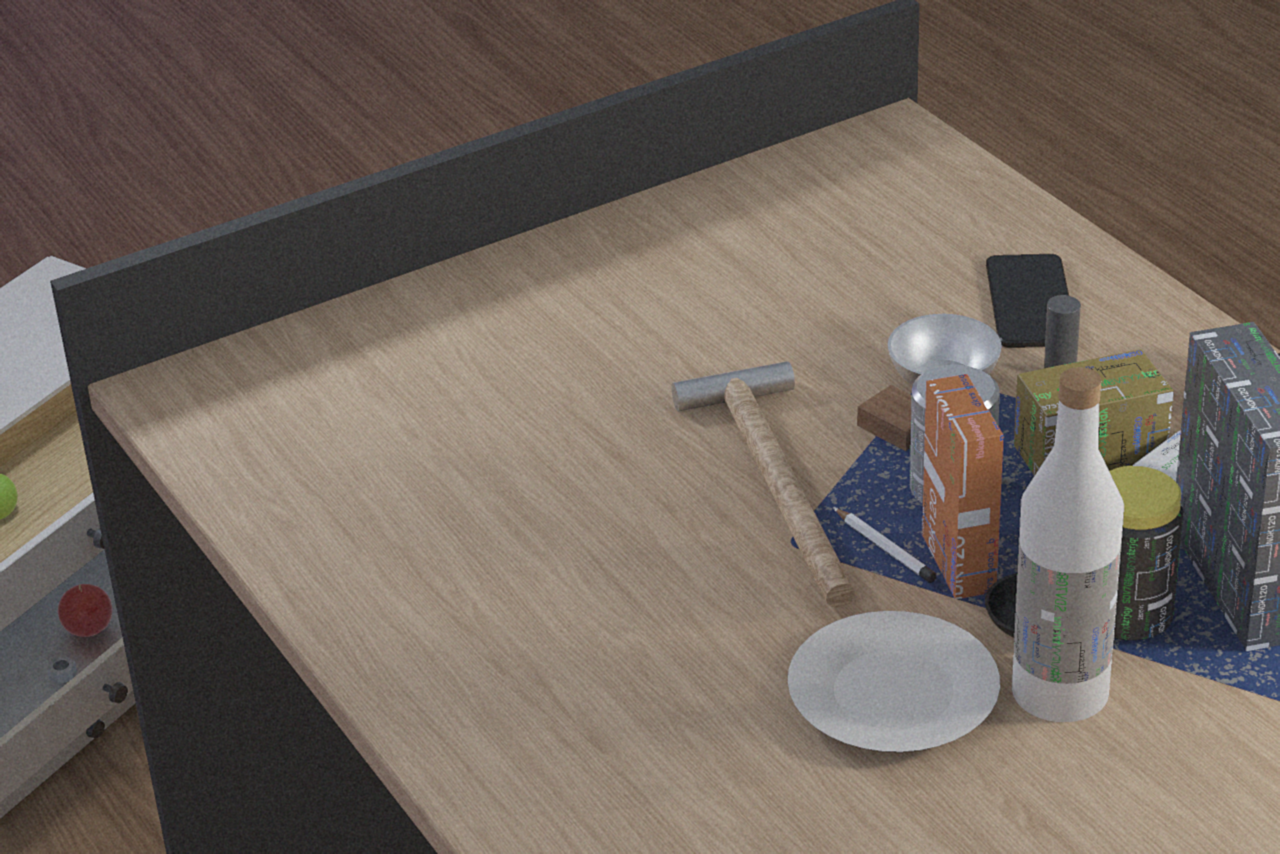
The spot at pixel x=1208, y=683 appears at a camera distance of 7 feet.
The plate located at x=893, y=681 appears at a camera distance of 7 feet.
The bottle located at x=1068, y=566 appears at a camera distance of 7 feet.
